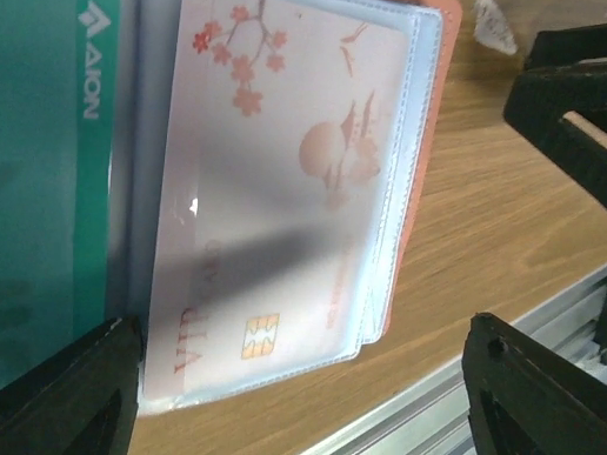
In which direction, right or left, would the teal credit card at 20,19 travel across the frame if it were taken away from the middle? left
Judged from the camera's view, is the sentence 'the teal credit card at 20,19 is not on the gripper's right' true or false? true
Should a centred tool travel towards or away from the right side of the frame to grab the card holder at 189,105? away from
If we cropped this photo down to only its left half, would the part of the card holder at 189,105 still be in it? yes
